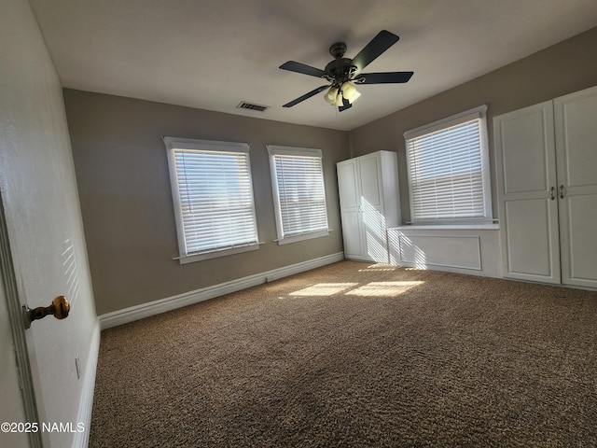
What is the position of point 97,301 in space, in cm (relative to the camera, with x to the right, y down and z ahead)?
(-222, 85, 287)

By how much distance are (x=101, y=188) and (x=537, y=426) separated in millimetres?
3971

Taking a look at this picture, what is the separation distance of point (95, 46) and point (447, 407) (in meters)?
3.65

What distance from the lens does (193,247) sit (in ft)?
11.5

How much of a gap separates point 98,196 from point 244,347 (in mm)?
2320

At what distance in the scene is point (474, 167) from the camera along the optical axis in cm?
372

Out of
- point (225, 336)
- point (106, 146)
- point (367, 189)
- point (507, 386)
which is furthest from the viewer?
point (367, 189)

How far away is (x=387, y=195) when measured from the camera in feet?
14.6

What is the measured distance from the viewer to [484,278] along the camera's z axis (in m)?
3.35

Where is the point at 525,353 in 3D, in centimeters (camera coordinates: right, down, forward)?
(155, 88, 178)

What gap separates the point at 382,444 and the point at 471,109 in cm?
410

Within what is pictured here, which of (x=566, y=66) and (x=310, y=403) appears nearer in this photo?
(x=310, y=403)

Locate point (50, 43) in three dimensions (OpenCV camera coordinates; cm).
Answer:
(-203, -148, 213)

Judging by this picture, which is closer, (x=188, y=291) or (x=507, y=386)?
(x=507, y=386)

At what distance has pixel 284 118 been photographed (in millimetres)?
4328

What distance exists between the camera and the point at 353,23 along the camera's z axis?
2236 mm

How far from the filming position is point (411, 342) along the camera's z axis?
204 centimetres

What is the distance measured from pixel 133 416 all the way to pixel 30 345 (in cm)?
121

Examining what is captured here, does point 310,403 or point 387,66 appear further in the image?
point 387,66

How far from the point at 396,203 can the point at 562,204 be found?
2.15 meters

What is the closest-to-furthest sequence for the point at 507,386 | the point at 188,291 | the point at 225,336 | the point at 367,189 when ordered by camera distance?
the point at 507,386 < the point at 225,336 < the point at 188,291 < the point at 367,189

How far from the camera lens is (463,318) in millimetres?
2338

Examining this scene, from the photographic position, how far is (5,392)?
0.57 metres
